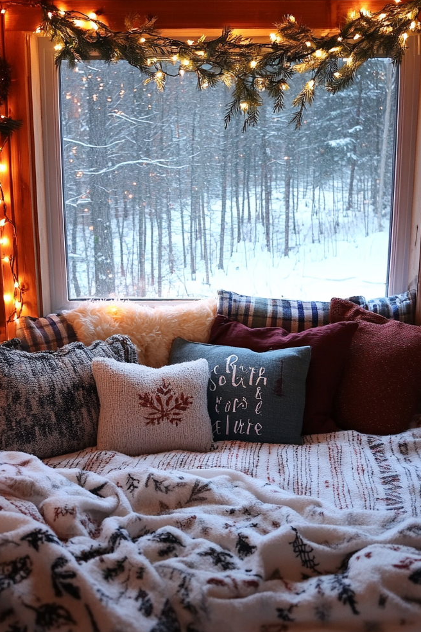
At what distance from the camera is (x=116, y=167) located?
8.99 feet

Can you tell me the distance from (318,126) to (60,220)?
1067 mm

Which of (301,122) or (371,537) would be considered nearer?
(371,537)

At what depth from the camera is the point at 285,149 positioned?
272 cm

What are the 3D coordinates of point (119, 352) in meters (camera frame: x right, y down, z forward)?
(-0.32, 0.13, 2.51)

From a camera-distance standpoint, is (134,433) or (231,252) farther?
(231,252)

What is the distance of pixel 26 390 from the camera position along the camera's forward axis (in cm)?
225

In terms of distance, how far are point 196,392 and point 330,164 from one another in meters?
1.05

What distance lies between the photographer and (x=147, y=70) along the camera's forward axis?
2440 mm

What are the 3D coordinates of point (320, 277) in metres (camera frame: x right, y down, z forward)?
(0.45, -0.16, 2.87)

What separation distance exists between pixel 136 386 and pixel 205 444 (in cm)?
29

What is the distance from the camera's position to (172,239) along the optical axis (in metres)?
2.82

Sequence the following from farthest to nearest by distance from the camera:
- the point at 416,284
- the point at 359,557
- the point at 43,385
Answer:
the point at 416,284 → the point at 43,385 → the point at 359,557

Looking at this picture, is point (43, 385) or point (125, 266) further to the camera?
point (125, 266)

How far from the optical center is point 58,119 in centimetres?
268

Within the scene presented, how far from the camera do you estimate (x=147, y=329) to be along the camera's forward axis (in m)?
2.62

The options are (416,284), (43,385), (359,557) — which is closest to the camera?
(359,557)

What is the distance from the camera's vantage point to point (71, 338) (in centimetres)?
259

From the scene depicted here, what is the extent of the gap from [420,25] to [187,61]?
804 millimetres

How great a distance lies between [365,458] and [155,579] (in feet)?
3.01

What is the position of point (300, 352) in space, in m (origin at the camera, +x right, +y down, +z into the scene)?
(0.31, 0.13, 2.44)

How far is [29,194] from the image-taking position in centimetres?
264

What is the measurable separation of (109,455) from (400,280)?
53.2 inches
